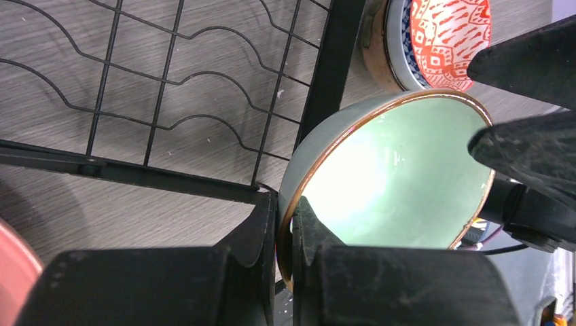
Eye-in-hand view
Estimate how far from the lens the surface at <228, 66> is. 24.7 cm
i need the depth for the surface at <481, 166> 15.3 cm
Does the gap between the lens and the surface at <533, 67> exceed 20 cm? Answer yes or no. No
I'd like to know the distance between the surface at <126, 127> and the surface at <69, 155>. 7.0 cm
the depth at the surface at <126, 127>? 23.0 cm
What is the Euclidean distance between the surface at <228, 66> and the surface at <481, 166>? 19.7 cm
